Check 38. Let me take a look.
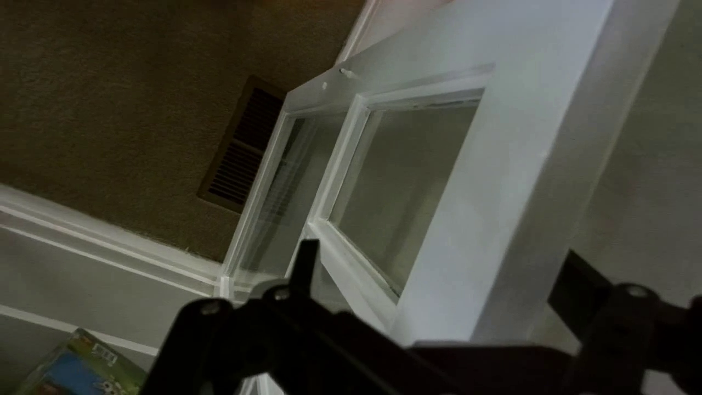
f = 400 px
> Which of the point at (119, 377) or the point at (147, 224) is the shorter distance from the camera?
point at (119, 377)
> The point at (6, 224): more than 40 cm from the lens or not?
yep
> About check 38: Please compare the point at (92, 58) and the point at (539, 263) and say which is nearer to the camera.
point at (539, 263)
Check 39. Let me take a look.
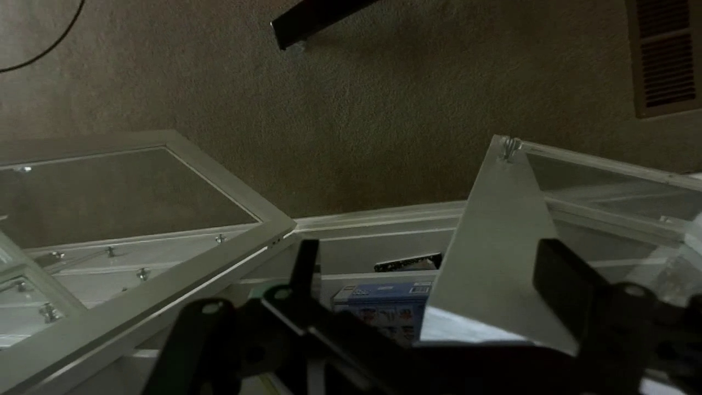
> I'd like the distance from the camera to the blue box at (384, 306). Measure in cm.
72.9
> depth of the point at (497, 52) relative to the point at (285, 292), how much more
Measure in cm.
88.9
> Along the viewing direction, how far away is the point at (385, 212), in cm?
117.9
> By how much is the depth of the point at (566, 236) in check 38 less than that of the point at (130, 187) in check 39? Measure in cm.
140.5
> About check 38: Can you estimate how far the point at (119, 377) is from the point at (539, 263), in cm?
68.1
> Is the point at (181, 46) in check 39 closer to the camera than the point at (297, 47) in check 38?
nope
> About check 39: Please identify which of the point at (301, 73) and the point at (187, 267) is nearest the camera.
point at (187, 267)
